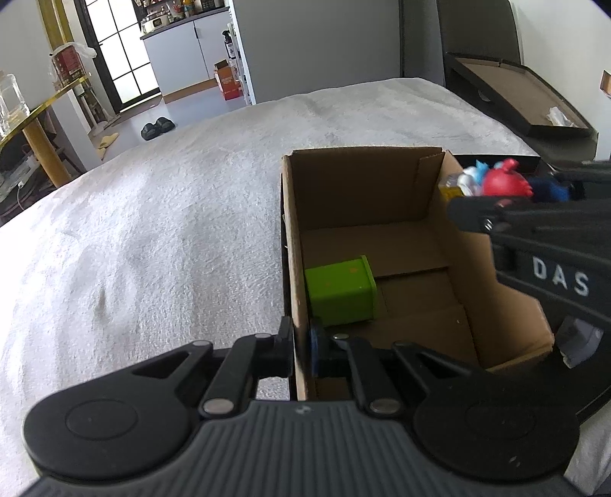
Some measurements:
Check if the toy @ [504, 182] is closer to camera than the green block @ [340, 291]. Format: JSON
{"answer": true}
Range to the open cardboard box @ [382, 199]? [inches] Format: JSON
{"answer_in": 10.2}
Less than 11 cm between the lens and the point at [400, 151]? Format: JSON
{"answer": false}
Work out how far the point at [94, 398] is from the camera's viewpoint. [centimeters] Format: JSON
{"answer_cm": 5.0}
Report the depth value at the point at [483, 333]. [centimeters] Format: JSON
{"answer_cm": 18.2}
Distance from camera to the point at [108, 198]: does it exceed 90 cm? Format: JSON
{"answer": false}
